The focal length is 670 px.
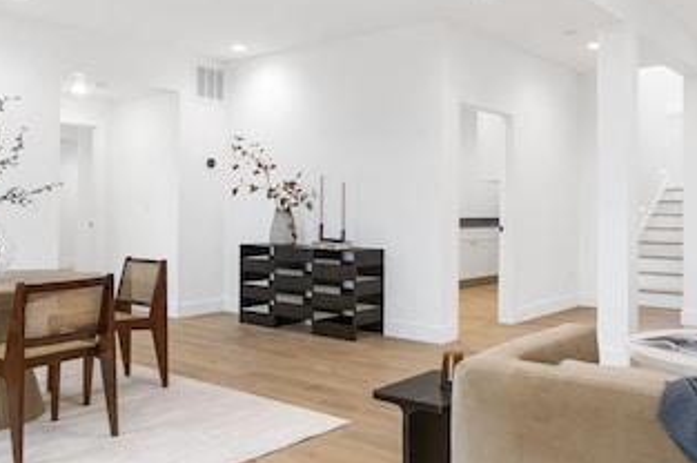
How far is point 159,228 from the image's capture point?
24.2 feet

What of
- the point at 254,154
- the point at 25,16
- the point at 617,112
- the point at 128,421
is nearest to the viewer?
the point at 128,421

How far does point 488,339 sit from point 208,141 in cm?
353

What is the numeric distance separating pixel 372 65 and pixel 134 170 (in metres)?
3.52

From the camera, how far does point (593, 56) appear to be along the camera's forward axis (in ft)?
20.6

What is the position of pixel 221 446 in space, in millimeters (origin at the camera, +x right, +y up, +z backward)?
(-543, -951, -3057)

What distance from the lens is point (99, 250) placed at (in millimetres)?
8470

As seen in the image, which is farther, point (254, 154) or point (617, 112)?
point (254, 154)

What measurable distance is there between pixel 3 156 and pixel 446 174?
3509 millimetres

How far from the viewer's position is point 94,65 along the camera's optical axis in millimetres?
6181

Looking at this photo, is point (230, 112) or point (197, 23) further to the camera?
point (230, 112)

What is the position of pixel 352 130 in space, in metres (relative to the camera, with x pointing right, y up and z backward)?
(0.07, 0.90, -5.93)

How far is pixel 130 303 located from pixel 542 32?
3.78 meters

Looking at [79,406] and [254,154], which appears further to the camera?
[254,154]

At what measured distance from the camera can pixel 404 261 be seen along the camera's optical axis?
5555mm

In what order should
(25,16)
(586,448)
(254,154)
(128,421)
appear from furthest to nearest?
(254,154) > (25,16) > (128,421) > (586,448)

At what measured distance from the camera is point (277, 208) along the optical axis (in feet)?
20.7

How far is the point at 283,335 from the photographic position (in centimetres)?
575

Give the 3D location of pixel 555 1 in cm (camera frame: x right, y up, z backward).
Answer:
(143, 158, -443)

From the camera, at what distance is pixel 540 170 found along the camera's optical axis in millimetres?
6544

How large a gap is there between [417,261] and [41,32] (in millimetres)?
3620

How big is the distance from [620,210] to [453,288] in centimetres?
150

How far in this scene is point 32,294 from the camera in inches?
118
